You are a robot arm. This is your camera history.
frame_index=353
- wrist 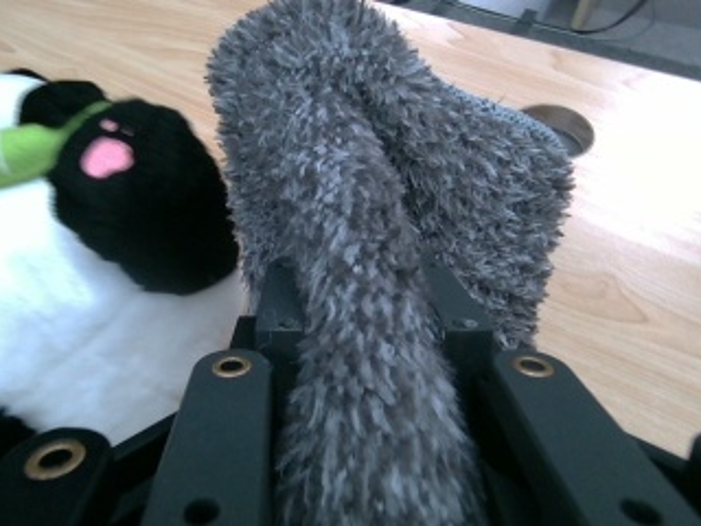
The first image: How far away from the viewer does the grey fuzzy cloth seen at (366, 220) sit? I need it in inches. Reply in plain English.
Maybe 3.3 in.
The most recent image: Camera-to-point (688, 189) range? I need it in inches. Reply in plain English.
Close to 10.8 in.
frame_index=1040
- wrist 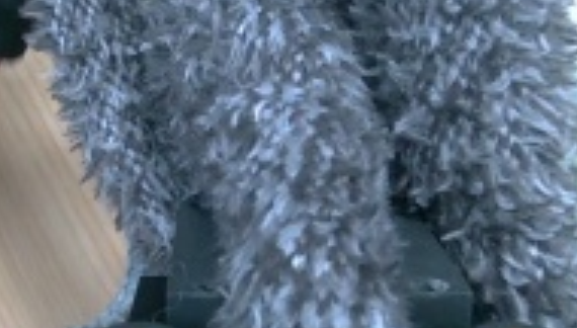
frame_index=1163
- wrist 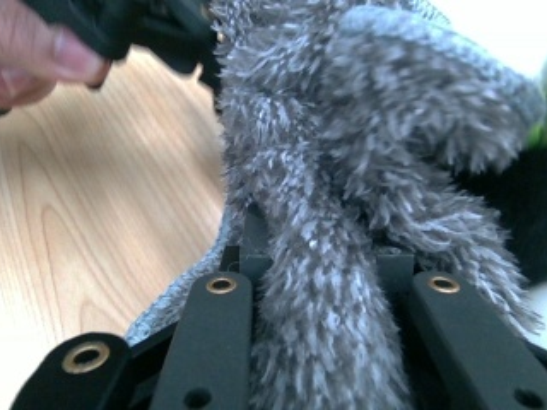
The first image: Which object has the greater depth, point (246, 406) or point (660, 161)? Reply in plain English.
Point (660, 161) is farther.
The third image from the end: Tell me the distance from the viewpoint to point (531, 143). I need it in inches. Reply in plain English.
The depth is 4.4 in.
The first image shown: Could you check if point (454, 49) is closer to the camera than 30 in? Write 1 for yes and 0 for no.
1
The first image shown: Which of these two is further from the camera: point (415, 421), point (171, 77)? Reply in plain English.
The farther one is point (171, 77).
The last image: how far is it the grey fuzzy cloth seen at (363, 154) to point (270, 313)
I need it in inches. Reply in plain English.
Roughly 1.7 in.
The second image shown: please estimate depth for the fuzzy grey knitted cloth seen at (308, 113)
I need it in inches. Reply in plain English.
Somewhere near 3.5 in.
